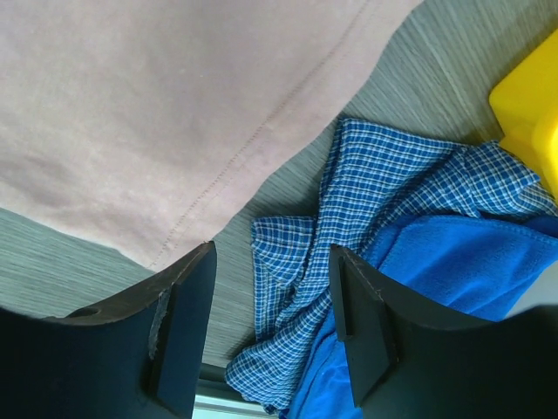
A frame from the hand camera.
The yellow bin at <524, 100> is located 7.0 in from the end effector's fingertips.
The approach-axis offset between the TCP and the pink fabric at <150, 113> is 2.4 in.
The blue checked cloth at <386, 174> has a depth from the camera of 8.8 in.
